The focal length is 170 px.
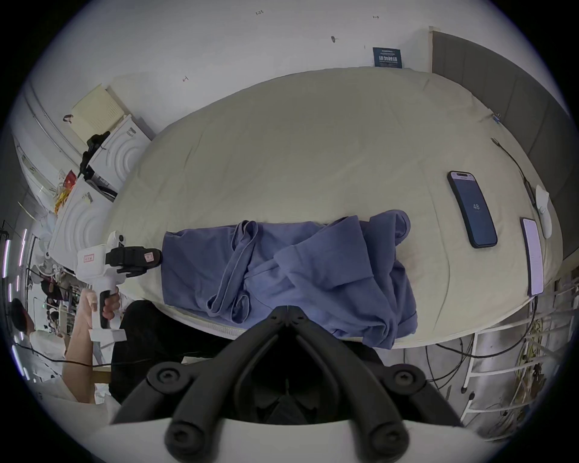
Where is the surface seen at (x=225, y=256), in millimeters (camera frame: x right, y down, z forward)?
(-106, 40, 268)

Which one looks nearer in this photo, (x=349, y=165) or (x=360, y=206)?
(x=360, y=206)

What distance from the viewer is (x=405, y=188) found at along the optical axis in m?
0.235

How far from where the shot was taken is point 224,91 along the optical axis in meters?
0.853

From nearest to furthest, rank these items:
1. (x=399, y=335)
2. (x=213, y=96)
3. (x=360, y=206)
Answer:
(x=399, y=335)
(x=360, y=206)
(x=213, y=96)

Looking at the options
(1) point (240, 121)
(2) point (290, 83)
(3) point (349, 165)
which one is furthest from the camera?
(2) point (290, 83)

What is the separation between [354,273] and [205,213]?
31.2 cm

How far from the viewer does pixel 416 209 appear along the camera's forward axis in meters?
0.217

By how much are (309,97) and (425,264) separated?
57.4 cm

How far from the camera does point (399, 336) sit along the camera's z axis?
144mm

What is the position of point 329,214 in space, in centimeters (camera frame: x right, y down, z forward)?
(6.1, -2.7, 25.5)

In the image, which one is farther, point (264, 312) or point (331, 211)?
point (331, 211)

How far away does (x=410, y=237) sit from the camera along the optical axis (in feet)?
0.669

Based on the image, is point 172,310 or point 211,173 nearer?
point 172,310

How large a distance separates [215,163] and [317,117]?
29.4 cm

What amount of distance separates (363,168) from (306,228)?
15.3 cm

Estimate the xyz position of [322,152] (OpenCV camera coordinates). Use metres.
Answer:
(0.067, -0.160, 0.316)

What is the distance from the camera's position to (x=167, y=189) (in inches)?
17.44

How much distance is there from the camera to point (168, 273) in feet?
0.920

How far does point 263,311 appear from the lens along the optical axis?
0.224 meters

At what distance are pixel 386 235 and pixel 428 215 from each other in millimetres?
123

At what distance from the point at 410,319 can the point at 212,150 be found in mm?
596

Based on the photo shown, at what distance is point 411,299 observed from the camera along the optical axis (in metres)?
0.158
